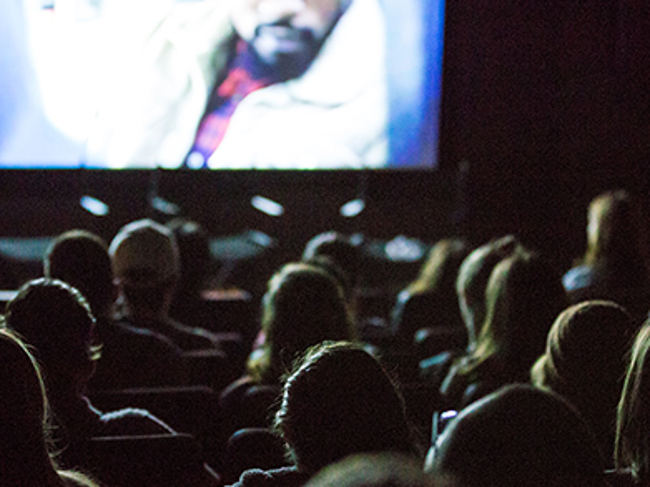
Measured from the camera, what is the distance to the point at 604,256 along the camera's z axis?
4.49 metres

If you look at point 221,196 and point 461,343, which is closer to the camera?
point 461,343

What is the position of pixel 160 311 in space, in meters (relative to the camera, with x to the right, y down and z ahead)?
(-0.59, 0.24, 3.38)

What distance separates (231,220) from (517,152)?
2.26 m

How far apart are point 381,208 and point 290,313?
179 inches

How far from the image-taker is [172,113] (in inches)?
248

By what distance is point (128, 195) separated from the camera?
22.2ft

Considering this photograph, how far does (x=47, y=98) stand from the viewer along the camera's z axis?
6114mm

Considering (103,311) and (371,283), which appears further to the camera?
(371,283)

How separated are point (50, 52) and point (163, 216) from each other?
144 cm

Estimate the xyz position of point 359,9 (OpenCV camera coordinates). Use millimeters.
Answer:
(242, -1626, 6470)

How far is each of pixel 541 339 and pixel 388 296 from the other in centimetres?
361

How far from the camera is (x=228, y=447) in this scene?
226 centimetres

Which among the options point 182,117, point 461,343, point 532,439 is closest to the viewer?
point 532,439

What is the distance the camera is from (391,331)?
4.33 meters

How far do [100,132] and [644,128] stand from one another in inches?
163

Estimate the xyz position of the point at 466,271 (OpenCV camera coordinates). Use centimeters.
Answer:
(51, 10, 340)

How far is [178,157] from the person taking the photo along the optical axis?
636 cm

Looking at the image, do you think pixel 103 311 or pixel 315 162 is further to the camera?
pixel 315 162

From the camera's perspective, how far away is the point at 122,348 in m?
2.89

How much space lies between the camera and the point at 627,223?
4347 mm

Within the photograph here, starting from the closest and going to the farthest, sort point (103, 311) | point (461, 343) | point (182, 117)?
point (103, 311) < point (461, 343) < point (182, 117)

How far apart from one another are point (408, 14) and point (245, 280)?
2203mm
